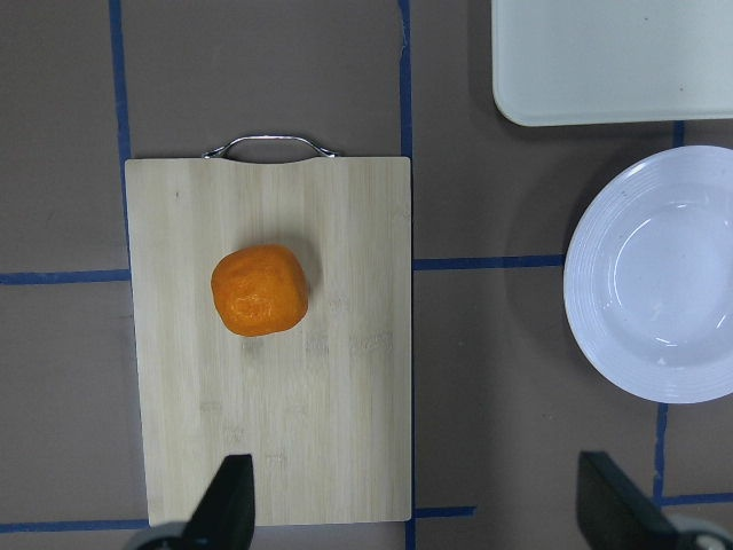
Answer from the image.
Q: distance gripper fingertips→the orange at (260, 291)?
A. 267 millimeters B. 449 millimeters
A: A
